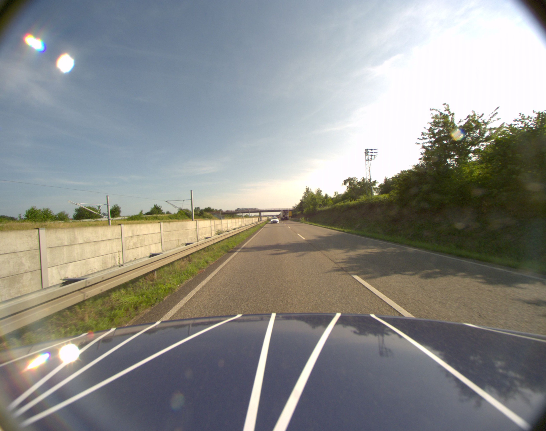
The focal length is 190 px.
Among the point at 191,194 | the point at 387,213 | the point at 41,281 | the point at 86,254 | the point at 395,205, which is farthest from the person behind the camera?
the point at 191,194

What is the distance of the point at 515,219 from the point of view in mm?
8229

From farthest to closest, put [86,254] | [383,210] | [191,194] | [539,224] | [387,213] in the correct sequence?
[191,194] > [383,210] > [387,213] > [86,254] > [539,224]

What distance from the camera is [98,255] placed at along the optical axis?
12.6 metres

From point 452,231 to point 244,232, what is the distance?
14904 mm

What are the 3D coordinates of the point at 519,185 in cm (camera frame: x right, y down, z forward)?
(1039, -135, 813)

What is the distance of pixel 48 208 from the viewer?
45.4 metres

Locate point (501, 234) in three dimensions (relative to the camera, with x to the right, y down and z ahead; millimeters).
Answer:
(9424, 718, 7953)

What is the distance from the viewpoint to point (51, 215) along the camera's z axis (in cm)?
4532

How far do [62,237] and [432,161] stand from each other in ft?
74.5

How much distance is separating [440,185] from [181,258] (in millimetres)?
15105

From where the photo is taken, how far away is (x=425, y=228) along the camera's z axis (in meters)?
12.1

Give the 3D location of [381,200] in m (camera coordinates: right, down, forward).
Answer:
(11.94, -1.88, 21.28)

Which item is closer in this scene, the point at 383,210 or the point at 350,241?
the point at 350,241

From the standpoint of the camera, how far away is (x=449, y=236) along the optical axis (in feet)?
32.8

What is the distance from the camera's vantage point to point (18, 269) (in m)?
8.69

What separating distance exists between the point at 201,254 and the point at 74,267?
29.9 feet

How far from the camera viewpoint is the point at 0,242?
8.16 m

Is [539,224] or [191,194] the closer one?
[539,224]

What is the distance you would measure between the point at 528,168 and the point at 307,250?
976 centimetres

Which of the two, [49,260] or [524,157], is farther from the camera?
[49,260]

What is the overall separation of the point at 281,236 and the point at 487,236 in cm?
1158

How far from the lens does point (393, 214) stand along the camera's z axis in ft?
57.0
